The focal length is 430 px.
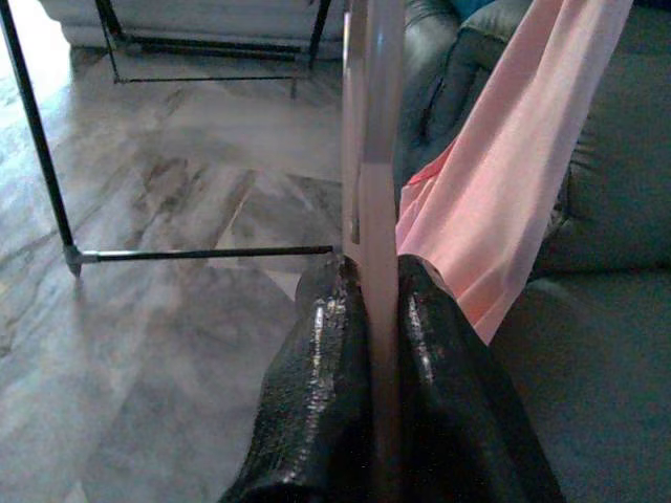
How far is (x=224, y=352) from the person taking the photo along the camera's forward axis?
76.6 cm

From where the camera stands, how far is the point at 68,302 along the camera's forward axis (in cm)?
78.0

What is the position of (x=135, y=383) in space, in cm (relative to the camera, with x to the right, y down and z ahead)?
(-33.5, 22.7, 71.2)

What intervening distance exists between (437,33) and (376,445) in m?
0.762

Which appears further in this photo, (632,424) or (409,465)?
(632,424)

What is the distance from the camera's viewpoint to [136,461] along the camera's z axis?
25.32 inches

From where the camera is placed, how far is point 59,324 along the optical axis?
2.471 feet

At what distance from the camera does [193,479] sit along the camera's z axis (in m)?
0.639

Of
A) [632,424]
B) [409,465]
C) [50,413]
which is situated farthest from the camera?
[50,413]

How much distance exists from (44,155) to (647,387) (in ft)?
2.781

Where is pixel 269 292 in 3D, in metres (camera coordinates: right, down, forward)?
(-0.130, 0.090, 0.853)

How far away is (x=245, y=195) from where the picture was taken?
0.996 meters

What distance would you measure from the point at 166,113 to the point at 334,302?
3.988 ft

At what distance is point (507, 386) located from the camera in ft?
0.199

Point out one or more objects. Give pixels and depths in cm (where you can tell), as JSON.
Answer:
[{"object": "dark green sofa", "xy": [598, 347], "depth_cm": 37.3}, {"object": "pink garment", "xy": [503, 169]}]

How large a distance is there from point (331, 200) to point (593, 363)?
0.727m

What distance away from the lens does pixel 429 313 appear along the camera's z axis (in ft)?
0.222

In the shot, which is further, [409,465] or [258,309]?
[258,309]
